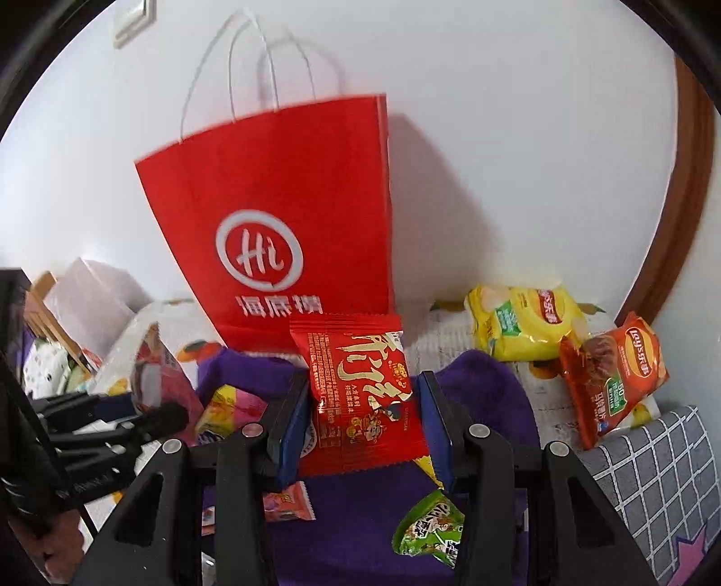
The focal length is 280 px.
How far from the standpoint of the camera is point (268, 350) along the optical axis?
33.0cm

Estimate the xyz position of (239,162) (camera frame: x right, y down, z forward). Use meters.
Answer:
(-0.094, -0.107, 0.170)

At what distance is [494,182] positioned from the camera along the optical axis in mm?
277

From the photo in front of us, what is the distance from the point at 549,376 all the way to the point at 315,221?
12.28 inches

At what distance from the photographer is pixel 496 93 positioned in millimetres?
205

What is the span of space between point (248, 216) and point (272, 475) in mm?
196

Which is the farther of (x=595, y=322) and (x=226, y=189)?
(x=595, y=322)

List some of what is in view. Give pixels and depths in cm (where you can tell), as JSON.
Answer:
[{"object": "red snack packet", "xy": [361, 397], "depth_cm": 10.5}, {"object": "red bag", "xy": [280, 217], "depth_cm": 20.2}, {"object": "grey checked cushion", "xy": [654, 460]}]

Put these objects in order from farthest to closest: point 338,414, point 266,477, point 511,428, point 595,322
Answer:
point 595,322
point 511,428
point 338,414
point 266,477

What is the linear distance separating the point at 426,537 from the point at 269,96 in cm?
42.3

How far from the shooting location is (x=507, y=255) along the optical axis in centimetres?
34.1

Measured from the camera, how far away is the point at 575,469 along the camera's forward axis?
0.168 feet

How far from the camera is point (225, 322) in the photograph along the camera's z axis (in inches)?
12.01

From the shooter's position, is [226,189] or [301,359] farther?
[301,359]

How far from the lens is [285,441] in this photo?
73 millimetres

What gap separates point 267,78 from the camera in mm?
209

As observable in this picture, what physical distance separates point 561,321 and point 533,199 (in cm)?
15.6

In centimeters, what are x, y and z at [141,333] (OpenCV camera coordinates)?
(-40.9, 5.0, 38.1)
